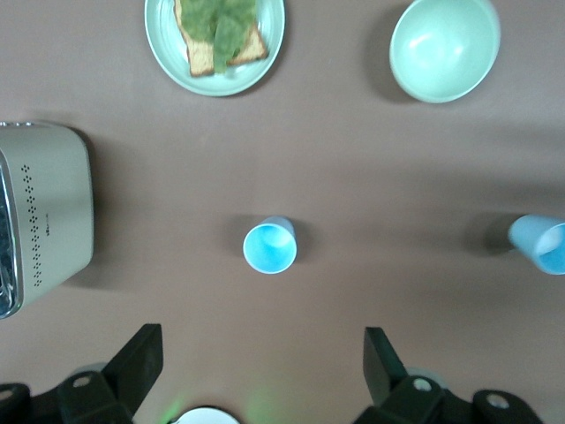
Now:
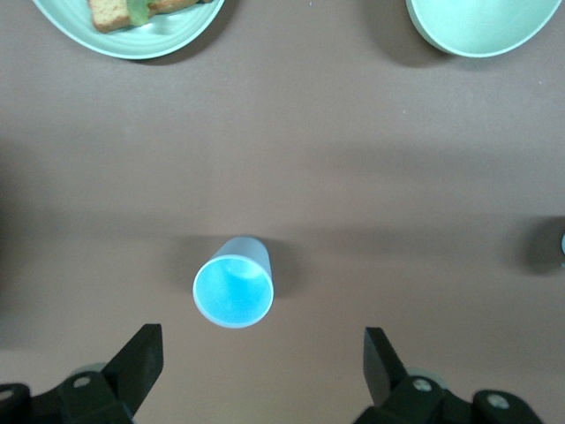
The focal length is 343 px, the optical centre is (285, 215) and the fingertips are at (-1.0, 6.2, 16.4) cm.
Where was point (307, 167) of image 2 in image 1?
[323, 170]
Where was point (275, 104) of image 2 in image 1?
[303, 126]
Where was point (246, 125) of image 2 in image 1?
[283, 140]
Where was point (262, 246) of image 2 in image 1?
[290, 223]
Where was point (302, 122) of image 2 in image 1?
[321, 139]
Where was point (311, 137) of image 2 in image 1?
[327, 150]
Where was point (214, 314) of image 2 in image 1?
[255, 263]
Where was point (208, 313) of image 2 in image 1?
[252, 261]
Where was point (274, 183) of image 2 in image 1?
[300, 180]
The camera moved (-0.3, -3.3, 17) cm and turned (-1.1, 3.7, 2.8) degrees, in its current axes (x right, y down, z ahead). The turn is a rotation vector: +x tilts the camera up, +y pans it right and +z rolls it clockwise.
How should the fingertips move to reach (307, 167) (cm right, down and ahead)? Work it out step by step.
Match in image 1: (323, 170)
Lens distortion: small
With the camera's turn undone = (323, 170) rotated by (1.1, -3.7, -2.8) degrees = (298, 162)
Parallax in x = 298 - 307 = -9 px, too small to triangulate
Depth by eye ≈ 37.8 cm
Right of the camera = (x - centre x) · depth / focal length = (307 - 285) · 37.8 / 343 = 2.4 cm
Down from the camera = (y - centre y) · depth / focal length = (167 - 215) · 37.8 / 343 = -5.3 cm
From the fingertips = (right, down, depth) - fingertips = (2.4, -5.3, 37.8) - (-1.0, 6.2, 16.4) = (3.4, -11.5, 21.4) cm
Between the fingers? no
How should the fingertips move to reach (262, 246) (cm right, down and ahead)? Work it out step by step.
Match in image 1: (290, 223)
Lens distortion: small
With the camera's turn undone = (290, 223) rotated by (1.1, -3.7, -2.8) degrees = (268, 217)
Parallax in y = 217 - 246 = -29 px
Pixels from centre = 217 - 215 = 2 px
Depth = (focal length · move down - pixels from centre · move ahead) / parallax = (343 · (-3.3) - 2 · 17) / (-29) = (-1131.9 - 34) / (-29) = -1165.9 / (-29) = 40.2 cm
Right of the camera = (x - centre x) · depth / focal length = (262 - 285) · 40.2 / 343 = -2.7 cm
Down from the camera = (y - centre y) · depth / focal length = (246 - 215) · 40.2 / 343 = 3.6 cm
From the fingertips = (right, down, depth) - fingertips = (-2.7, 3.6, 40.2) - (-1.0, 6.2, 16.4) = (-1.7, -2.6, 23.8) cm
Between the fingers? no
